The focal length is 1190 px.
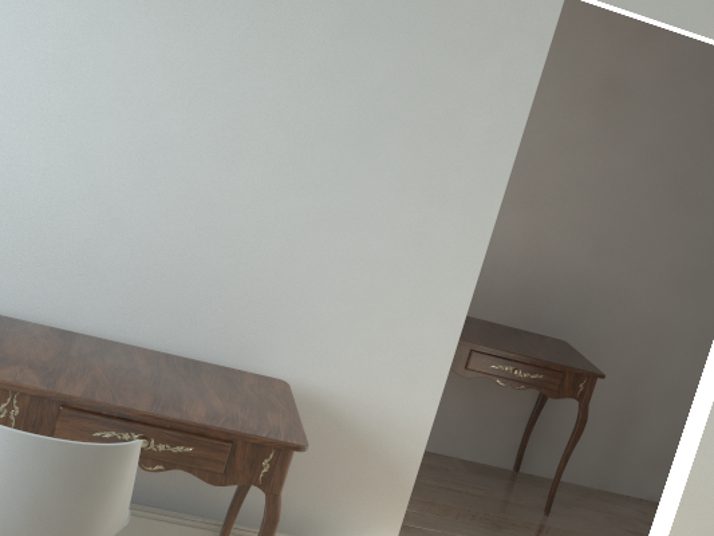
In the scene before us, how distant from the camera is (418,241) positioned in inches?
142

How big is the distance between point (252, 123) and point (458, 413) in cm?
244

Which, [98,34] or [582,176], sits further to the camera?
[582,176]

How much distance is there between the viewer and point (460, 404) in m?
5.49

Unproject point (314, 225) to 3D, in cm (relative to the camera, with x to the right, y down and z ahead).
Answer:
(-13, -13, 354)

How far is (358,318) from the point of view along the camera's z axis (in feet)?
11.9

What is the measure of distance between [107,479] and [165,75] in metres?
1.28

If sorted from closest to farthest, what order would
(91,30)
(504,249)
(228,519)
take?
(91,30) → (228,519) → (504,249)

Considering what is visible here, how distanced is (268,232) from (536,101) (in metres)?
2.11

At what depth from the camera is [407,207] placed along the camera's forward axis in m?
3.57

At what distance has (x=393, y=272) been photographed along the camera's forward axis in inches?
142

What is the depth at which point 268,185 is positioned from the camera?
3494 millimetres

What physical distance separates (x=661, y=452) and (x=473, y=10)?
2.99m

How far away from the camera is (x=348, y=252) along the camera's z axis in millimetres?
3576

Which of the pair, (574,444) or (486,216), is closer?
(486,216)

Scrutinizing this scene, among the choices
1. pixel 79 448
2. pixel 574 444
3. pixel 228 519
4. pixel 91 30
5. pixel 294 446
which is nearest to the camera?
pixel 79 448

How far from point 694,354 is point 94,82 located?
3393 millimetres

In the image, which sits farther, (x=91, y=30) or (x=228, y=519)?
(x=228, y=519)

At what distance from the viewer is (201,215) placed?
137 inches

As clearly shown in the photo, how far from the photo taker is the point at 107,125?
339cm

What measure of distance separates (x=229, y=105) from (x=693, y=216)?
2823 mm

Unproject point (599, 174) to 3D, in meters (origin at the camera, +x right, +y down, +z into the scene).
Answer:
(1.11, -0.42, 5.35)

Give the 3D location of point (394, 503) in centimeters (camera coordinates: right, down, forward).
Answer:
(12, 74, 377)
